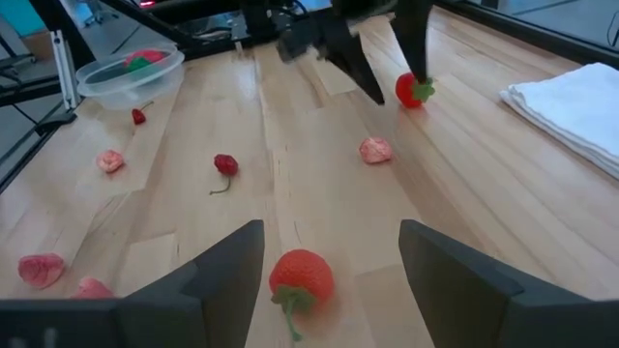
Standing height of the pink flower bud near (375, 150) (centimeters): 1.7
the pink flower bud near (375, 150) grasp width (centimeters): 2.8
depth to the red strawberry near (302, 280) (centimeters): 18.6
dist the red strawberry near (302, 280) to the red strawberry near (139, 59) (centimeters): 53.6
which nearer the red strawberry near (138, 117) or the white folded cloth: white folded cloth
